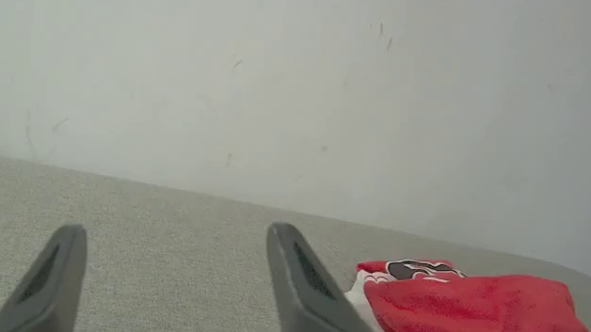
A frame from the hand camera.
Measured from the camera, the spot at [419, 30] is 62.7cm away.
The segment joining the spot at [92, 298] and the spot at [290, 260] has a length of 22.1cm.
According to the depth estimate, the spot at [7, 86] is 51.3cm from the camera.
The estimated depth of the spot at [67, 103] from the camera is 54.2cm.
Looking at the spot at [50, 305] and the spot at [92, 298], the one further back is the spot at [92, 298].
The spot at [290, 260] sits 9.4cm from the camera.
